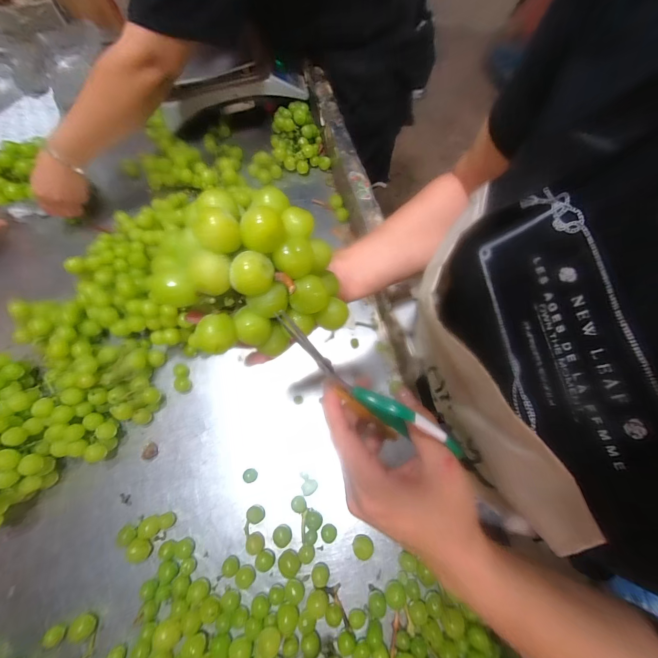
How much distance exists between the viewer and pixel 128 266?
0.52m

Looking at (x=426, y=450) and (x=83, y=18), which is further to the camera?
(x=83, y=18)

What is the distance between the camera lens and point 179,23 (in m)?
0.46

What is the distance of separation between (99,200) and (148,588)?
76.1cm

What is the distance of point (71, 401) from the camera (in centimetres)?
44.0

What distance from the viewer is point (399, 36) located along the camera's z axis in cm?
60.4

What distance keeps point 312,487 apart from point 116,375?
349mm

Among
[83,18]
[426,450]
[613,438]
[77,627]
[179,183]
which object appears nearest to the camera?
[613,438]

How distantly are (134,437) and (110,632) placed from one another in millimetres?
233

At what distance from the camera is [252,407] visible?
487 millimetres

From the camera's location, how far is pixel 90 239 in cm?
69.2

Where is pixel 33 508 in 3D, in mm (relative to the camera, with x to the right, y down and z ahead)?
(-426, 258, 436)

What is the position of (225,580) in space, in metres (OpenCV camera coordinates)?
(-0.136, 0.332, 0.398)

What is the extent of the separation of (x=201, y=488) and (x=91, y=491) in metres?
0.16

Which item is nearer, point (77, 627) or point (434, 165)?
point (77, 627)

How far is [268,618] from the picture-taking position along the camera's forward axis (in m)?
0.38

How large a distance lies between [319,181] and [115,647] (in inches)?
32.34

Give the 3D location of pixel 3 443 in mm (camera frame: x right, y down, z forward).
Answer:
(-431, 151, 399)

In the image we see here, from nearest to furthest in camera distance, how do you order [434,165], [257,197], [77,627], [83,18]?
[77,627] → [257,197] → [83,18] → [434,165]

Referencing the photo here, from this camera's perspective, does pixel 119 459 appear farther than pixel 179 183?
No

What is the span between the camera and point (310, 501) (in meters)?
0.43

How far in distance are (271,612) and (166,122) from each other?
930 millimetres

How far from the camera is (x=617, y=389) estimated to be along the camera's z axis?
14.6cm
